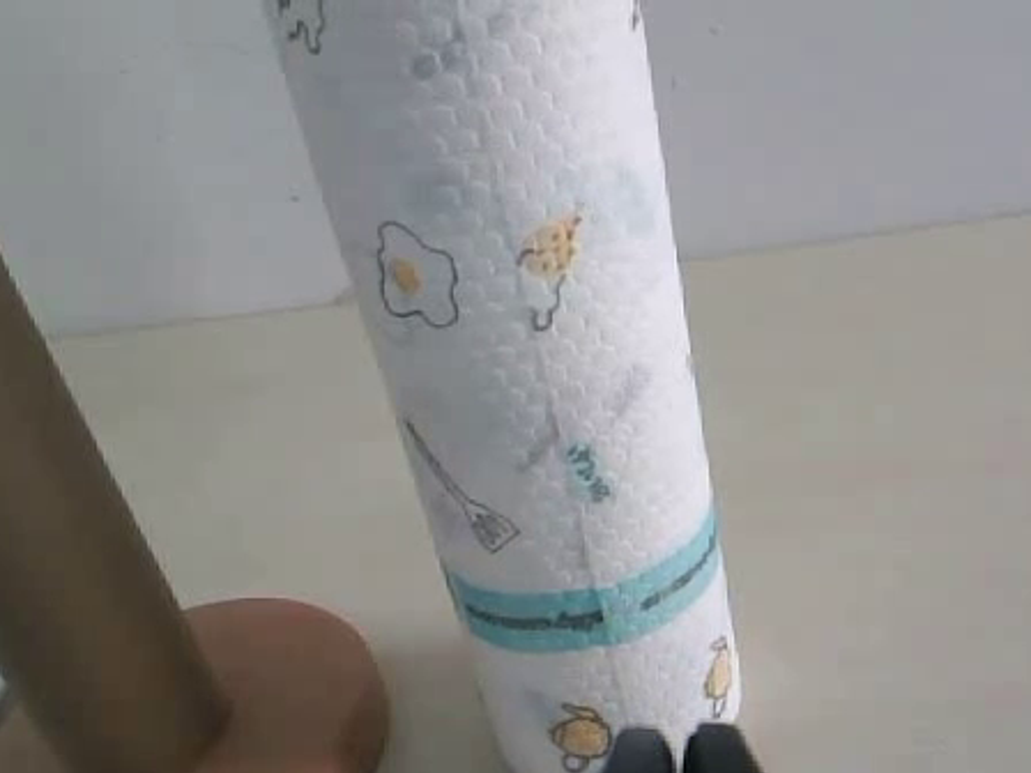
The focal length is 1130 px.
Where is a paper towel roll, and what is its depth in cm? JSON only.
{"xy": [484, 139], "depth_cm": 23.6}
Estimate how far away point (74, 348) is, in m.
0.714
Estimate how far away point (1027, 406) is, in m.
0.500
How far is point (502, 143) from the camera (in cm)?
23.7
